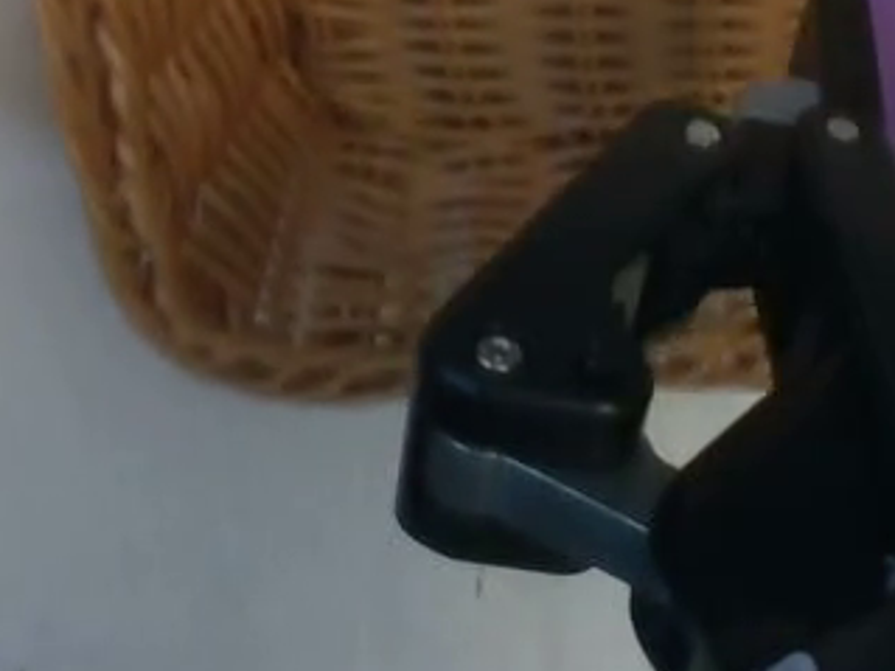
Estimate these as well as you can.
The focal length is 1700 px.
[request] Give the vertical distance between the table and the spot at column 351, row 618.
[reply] The spot at column 351, row 618 is 0.0 centimeters above the table.
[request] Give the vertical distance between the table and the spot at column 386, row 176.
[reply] Measured up from the table, the spot at column 386, row 176 is at 2.1 centimeters.
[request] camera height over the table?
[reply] The lens's height over the table is 34.6 centimeters.
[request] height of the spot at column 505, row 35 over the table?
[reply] The spot at column 505, row 35 is 1.7 centimeters above the table.
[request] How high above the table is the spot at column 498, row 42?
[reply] Measured up from the table, the spot at column 498, row 42 is at 1.7 centimeters.
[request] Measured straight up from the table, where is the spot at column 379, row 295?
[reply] Measured up from the table, the spot at column 379, row 295 is at 4.6 centimeters.
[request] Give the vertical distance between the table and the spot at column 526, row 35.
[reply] Measured up from the table, the spot at column 526, row 35 is at 1.7 centimeters.
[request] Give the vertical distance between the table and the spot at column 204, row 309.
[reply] The spot at column 204, row 309 is 6.0 centimeters above the table.
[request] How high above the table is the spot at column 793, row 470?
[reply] The spot at column 793, row 470 is 22.3 centimeters above the table.
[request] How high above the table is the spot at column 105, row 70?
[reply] Relative to the table, the height of the spot at column 105, row 70 is 6.5 centimeters.
